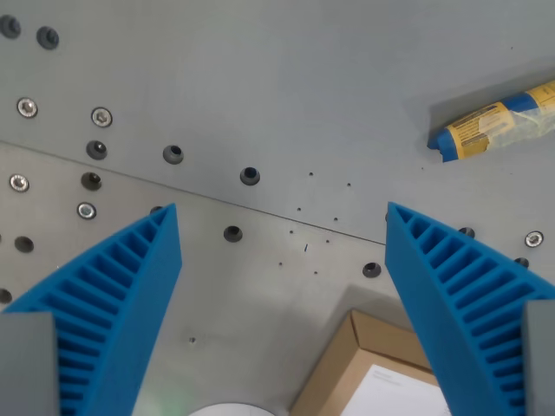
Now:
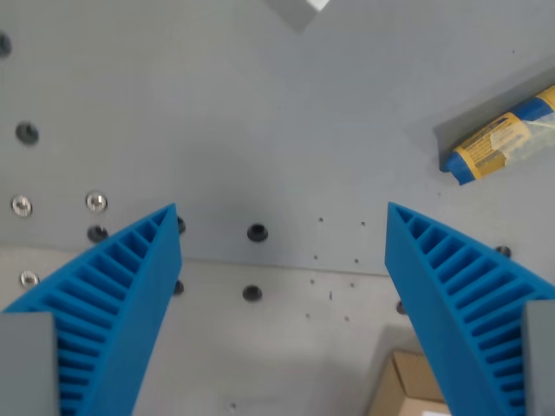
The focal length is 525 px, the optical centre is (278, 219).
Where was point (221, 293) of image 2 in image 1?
[204, 229]
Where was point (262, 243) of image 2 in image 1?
[252, 188]
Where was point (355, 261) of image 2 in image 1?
[335, 219]
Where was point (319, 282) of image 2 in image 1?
[298, 233]
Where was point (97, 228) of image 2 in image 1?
[96, 145]
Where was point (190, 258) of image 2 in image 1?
[181, 190]
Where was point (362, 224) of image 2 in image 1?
[348, 185]
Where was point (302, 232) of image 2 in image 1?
[291, 183]
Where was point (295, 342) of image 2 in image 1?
[264, 288]
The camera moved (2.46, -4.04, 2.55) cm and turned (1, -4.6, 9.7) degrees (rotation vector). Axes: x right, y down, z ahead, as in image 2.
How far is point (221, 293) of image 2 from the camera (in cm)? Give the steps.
Match in image 1: (204, 229)
Lens distortion: small
Corrected for the turn = (204, 229) rotated by (-1, 4.6, -9.7) degrees = (250, 247)
Parallax in y = 247 - 293 = -46 px
Pixels from centre = 247 - 219 = 28 px
Depth = (focal length * move down - pixels from centre * move ahead) / parallax = (525 * (-4.04) - 28 * 2.55) / (-46) = (-2121 - 71.4) / (-46) = -2192.4 / (-46) = 47.7 cm
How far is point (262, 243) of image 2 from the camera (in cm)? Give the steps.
Match in image 1: (252, 188)
Lens distortion: small
Corrected for the turn = (252, 188) rotated by (-1, 4.6, -9.7) degrees = (290, 198)
Parallax in y = 198 - 243 = -45 px
Pixels from centre = 198 - 219 = -21 px
Depth = (focal length * move down - pixels from centre * move ahead) / parallax = (525 * (-4.04) - (-21) * 2.55) / (-45) = (-2121 - (-53.55)) / (-45) = -2067.45 / (-45) = 45.9 cm
